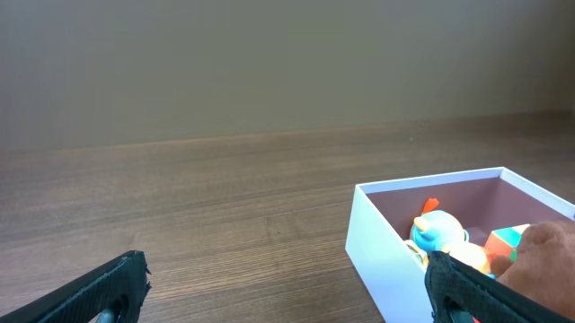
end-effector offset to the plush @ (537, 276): right: 18.4 centimetres, down: 9.8 centimetres, forward: 8.4 centimetres
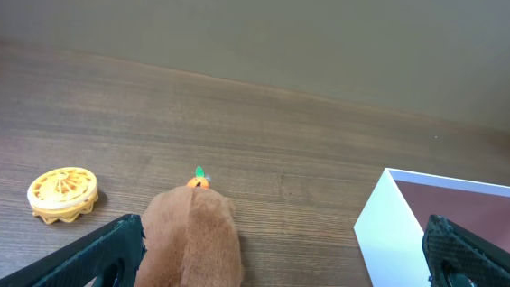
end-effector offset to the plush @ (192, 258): left: 5.7 centimetres, down: 8.2 centimetres, forward: 5.5 centimetres
